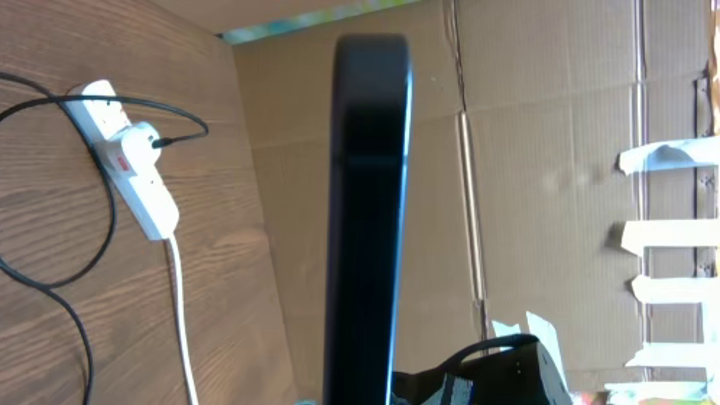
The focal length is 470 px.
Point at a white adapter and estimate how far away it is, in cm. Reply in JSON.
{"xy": [122, 139], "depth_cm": 52.8}
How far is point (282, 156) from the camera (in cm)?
101.0
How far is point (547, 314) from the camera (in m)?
0.959
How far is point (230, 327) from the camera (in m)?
0.828
